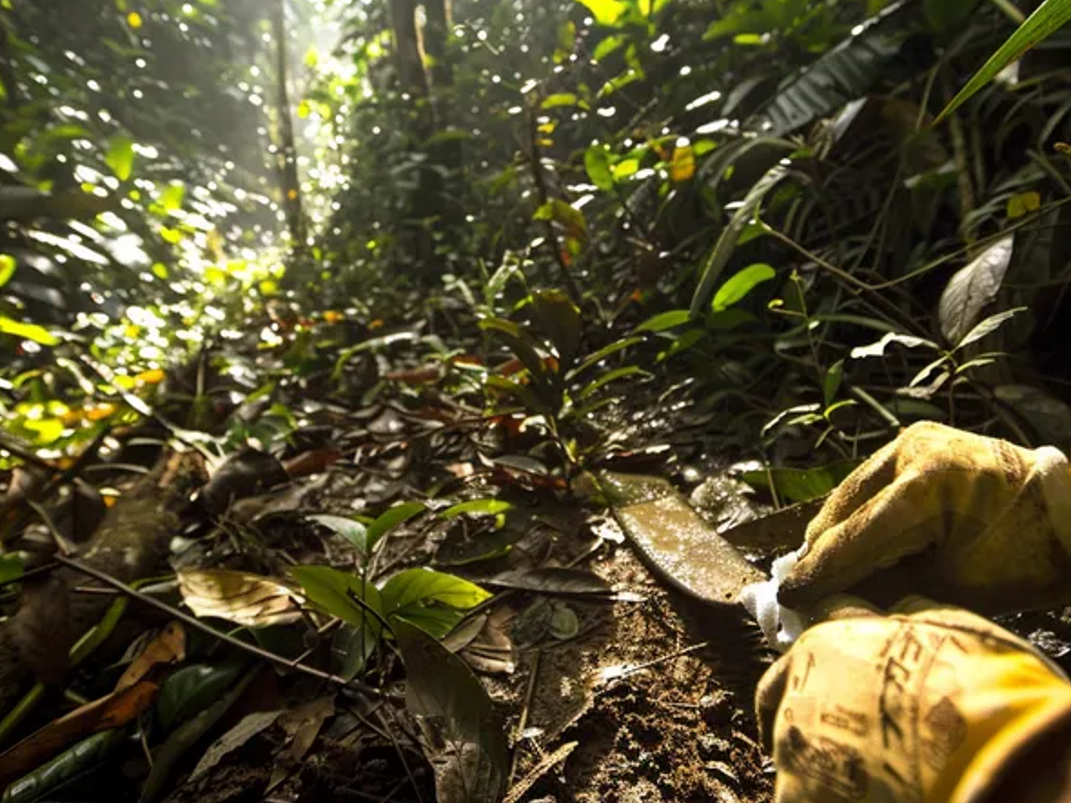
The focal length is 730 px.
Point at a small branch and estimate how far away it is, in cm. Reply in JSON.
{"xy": [216, 631], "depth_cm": 47.7}
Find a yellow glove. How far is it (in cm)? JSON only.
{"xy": [1039, 520], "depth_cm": 33.3}
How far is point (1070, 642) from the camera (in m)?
0.404
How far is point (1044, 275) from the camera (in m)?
0.595
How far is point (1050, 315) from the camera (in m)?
0.616
